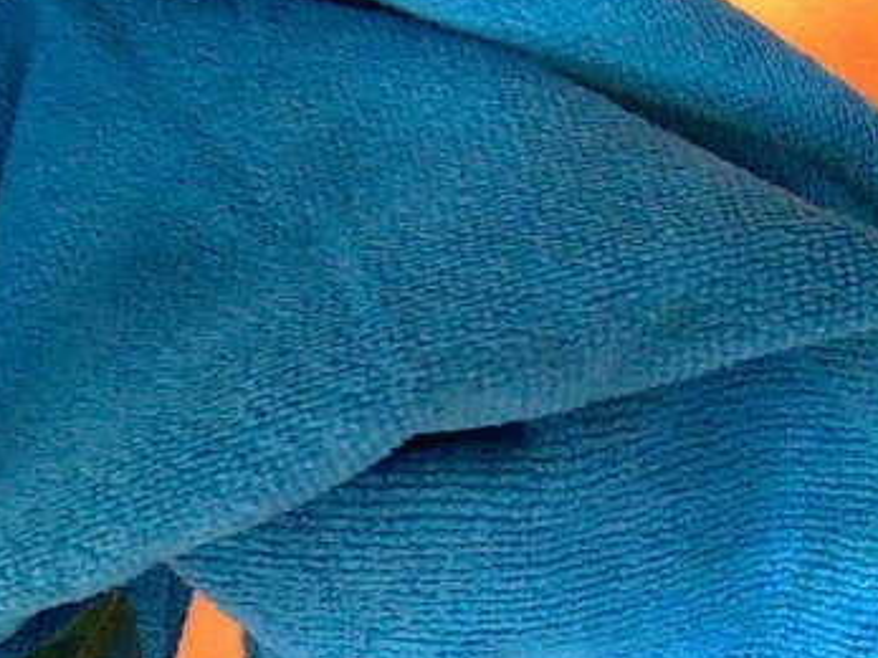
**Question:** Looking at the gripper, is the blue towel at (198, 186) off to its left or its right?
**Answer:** Left

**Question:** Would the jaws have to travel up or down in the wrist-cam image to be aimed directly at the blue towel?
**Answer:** Up

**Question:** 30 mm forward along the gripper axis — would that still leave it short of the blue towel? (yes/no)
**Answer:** Yes

